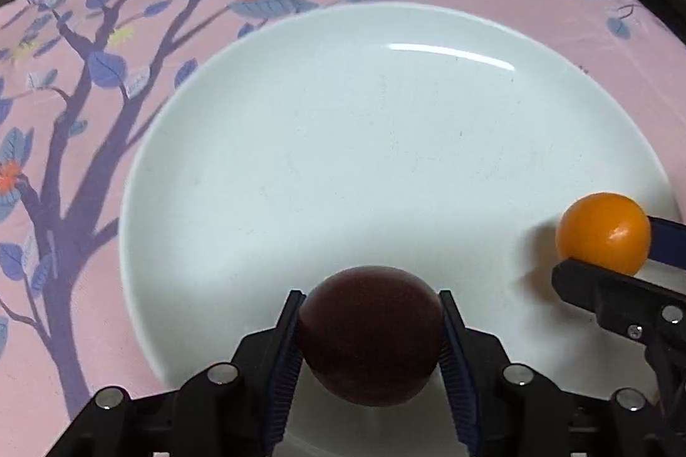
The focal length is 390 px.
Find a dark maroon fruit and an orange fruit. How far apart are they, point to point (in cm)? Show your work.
Dark maroon fruit: pixel (368, 336), depth ≈ 9.2 cm
Orange fruit: pixel (605, 228), depth ≈ 11.7 cm
Difference in the image plane ≈ 8.7 cm
Depth difference = 11.7 - 9.2 = 2.5 cm
Total distance = √(difference in the image plane² + depth difference²) = √(8.7² + 2.5²) = 9.1 cm
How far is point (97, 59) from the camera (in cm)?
21.9
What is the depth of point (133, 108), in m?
0.199
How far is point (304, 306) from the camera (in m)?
0.103
